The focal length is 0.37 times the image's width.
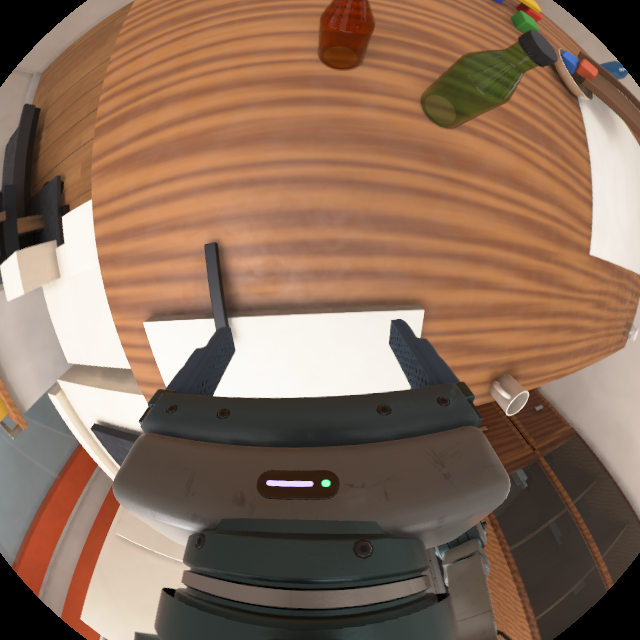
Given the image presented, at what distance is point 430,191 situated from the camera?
0.928 feet

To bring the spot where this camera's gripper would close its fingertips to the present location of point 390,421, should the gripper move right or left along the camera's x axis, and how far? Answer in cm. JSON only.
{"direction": "right", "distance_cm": 2.7}

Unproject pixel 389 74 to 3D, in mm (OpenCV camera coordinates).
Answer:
(102, -361, 205)

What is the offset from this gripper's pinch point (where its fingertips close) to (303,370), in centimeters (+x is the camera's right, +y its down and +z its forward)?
(-1.9, 6.7, 19.8)

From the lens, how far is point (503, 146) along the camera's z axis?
9.49 inches

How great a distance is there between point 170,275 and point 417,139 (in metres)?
0.422

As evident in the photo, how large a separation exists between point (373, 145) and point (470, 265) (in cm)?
23.7

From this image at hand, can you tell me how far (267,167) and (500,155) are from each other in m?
0.380

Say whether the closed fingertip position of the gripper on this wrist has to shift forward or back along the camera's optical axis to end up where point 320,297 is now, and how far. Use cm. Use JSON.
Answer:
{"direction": "forward", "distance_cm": 17.9}

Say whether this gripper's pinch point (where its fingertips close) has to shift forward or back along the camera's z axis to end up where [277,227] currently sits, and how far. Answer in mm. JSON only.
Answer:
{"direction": "forward", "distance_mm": 137}

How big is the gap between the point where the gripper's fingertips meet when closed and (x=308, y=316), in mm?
164

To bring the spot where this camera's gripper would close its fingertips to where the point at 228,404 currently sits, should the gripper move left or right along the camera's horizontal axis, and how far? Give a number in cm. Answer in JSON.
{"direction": "left", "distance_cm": 2.4}

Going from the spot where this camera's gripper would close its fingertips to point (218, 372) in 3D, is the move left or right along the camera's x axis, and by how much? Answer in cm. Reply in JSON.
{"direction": "left", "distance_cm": 5.5}

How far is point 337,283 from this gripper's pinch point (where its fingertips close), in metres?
0.185

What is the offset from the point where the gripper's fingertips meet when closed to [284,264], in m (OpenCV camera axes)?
(-0.043, -0.088, 0.158)

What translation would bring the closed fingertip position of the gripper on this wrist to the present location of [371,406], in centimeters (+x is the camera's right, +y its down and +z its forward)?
(2.2, 1.6, -9.4)

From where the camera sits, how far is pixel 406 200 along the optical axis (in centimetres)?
28.9

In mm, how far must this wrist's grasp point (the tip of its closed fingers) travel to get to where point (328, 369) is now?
210

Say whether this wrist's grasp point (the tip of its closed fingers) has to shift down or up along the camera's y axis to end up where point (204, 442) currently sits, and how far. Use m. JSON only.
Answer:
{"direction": "down", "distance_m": 0.025}

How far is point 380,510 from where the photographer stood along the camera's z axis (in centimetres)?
3.8
